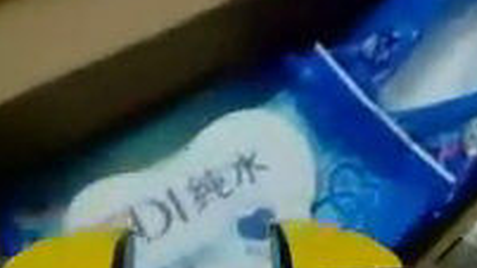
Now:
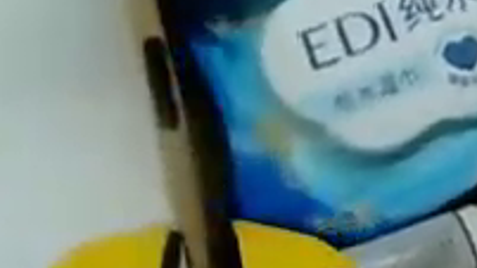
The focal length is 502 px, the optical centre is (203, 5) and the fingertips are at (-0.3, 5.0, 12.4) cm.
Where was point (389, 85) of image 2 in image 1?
[187, 264]
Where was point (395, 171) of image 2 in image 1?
out of view
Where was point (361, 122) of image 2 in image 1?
out of view
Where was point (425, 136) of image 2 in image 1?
out of view
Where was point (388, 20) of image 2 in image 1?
[178, 204]
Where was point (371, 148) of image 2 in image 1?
out of view
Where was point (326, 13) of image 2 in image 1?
[120, 201]
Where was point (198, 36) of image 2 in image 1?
[12, 234]
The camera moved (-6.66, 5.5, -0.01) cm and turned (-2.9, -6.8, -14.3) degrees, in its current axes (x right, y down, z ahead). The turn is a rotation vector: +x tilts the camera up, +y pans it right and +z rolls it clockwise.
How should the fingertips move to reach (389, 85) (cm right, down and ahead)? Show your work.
In image 1: (187, 264)
Lens distortion: too large to triangulate
Depth by eye ≈ 16.7 cm
Right of the camera ≈ 6.5 cm
Down from the camera ≈ 2.8 cm
From the fingertips = (right, down, depth) - fingertips = (6.5, 2.8, 16.7) - (-0.3, 5.0, 12.4) = (6.8, -2.2, 4.3) cm
If I closed now, would that point be between the fingertips? no
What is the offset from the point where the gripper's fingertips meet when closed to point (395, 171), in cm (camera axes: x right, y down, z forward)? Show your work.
In image 1: out of view, so can't triangulate
Depth by eye ≈ 16.1 cm
Right of the camera ≈ 6.7 cm
Down from the camera ≈ 5.9 cm
From the fingertips = (right, down, depth) - fingertips = (6.7, 5.9, 16.1) - (-0.3, 5.0, 12.4) = (7.0, 0.9, 3.7) cm
If I closed now, would that point be between the fingertips? no
